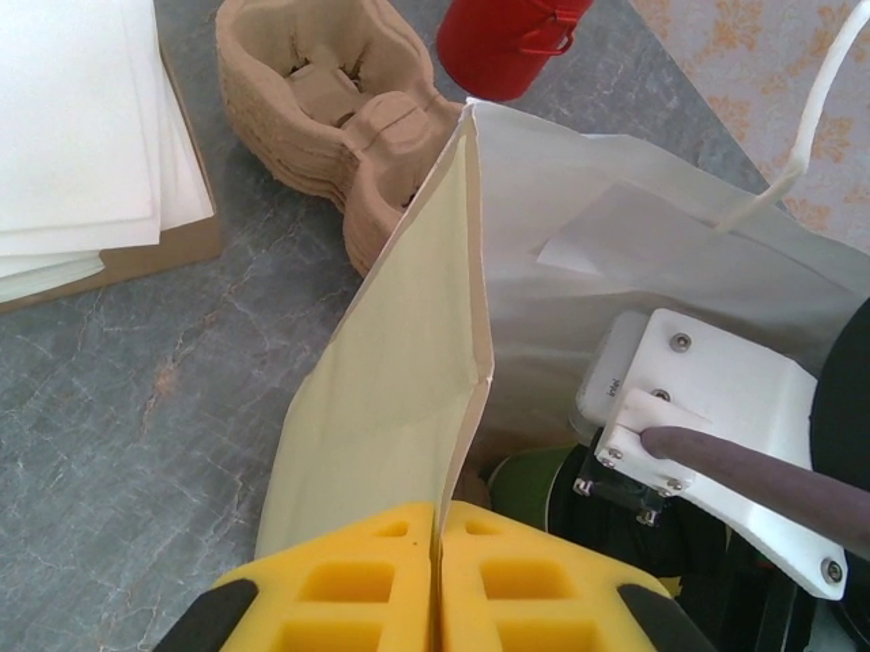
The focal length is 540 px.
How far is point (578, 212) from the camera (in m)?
0.177
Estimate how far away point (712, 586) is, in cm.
15.9
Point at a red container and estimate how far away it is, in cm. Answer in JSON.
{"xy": [496, 44], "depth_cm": 39.4}
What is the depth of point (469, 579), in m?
0.065
